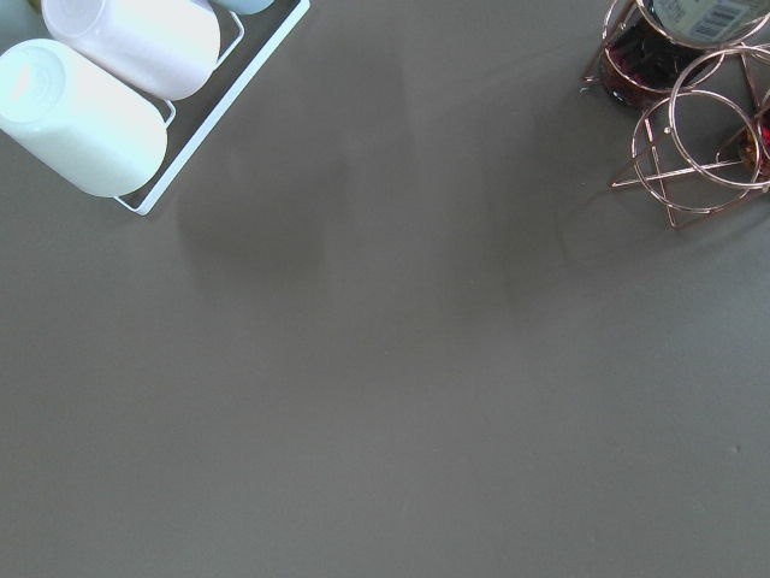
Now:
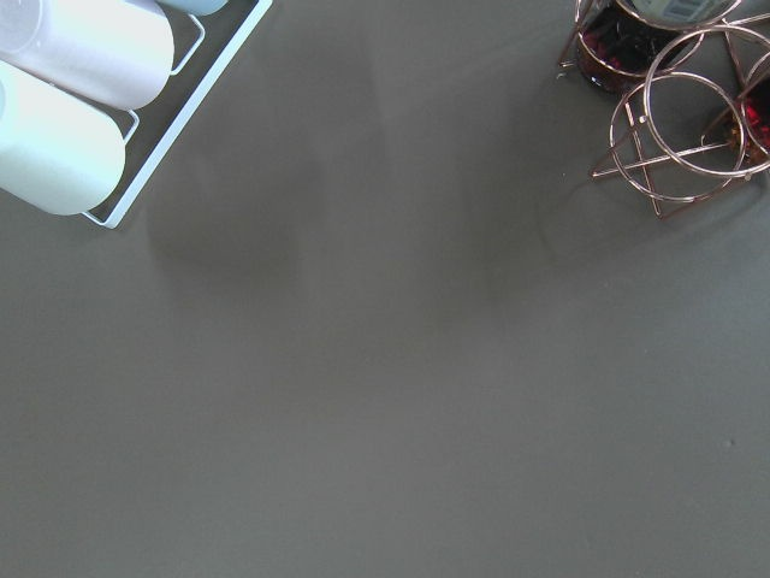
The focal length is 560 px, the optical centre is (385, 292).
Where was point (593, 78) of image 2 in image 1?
[615, 93]
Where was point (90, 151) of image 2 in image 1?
[136, 136]
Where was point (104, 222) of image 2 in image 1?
[135, 208]
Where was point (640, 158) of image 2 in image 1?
[658, 171]
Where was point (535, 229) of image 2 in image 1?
[554, 234]
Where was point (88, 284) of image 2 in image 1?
[117, 268]
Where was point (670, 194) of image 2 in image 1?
[688, 205]
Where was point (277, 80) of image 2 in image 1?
[311, 80]
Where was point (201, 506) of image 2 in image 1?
[217, 489]
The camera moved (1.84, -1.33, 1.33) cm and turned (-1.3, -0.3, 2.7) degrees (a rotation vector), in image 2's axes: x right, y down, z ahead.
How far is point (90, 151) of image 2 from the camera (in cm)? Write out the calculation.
In image 1: (136, 136)
Lens distortion: small
Corrected for the turn = (136, 136) rotated by (1.3, 0.3, -2.7) degrees = (131, 135)
Parallax in x = 131 − 90 = 41 px
Pixels from centre = 131 − 385 = -254 px
Depth = (focal length × move right − pixels from centre × move ahead) ÷ parallax = (560 × 1.84 − (-254) × 1.33) ÷ 41 = (1030.4 − (-337.82)) ÷ 41 = 1368.22 ÷ 41 = 33.4 cm
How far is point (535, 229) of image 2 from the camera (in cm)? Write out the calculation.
In image 1: (554, 234)
Lens distortion: small
Corrected for the turn = (554, 234) rotated by (1.3, 0.3, -2.7) degrees = (554, 213)
Parallax in x = 554 − 535 = 19 px
Pixels from centre = 554 − 385 = 169 px
Depth = (focal length × move right − pixels from centre × move ahead) ÷ parallax = (560 × 1.84 − 169 × 1.33) ÷ 19 = (1030.4 − 224.77) ÷ 19 = 805.63 ÷ 19 = 42.4 cm
